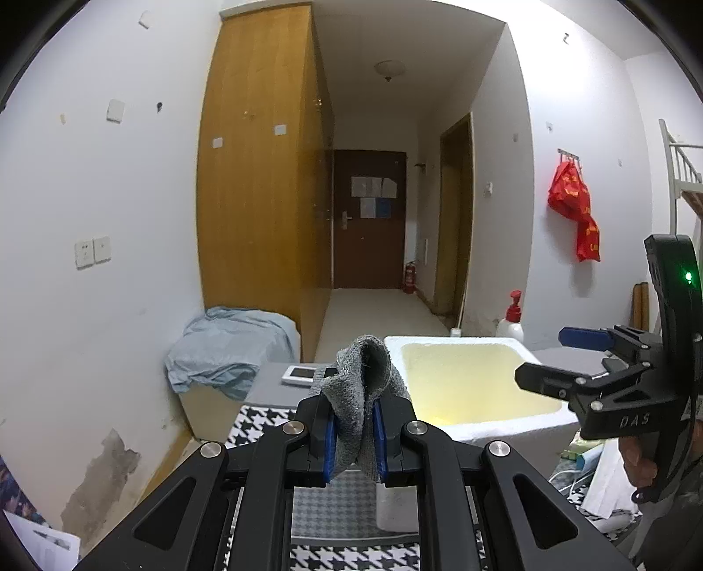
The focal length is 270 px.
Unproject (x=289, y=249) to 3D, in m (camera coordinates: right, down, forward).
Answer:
(-0.327, -0.292, 1.348)

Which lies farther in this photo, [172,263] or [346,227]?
[346,227]

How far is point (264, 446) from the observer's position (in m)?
0.07

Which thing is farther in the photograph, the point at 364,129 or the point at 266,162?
the point at 364,129

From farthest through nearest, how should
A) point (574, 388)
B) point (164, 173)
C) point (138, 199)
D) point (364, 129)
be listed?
point (364, 129), point (164, 173), point (138, 199), point (574, 388)

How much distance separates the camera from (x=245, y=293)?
1.42 metres

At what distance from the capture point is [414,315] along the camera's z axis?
3.01 meters

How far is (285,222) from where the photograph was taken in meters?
1.30

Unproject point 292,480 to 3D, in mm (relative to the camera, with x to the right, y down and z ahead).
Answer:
(-18, 52, 67)

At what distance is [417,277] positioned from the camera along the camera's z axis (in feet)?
12.18

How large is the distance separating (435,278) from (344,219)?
1.61m

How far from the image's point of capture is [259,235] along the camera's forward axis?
132.0 cm

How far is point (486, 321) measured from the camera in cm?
180.6

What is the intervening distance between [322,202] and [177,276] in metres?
1.67

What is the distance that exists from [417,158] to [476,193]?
2007 mm

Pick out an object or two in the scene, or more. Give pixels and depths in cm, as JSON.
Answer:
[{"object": "grey knitted cloth", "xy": [361, 391], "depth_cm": 8.9}]

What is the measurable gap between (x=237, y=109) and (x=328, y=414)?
1615 mm

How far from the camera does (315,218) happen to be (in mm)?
2017
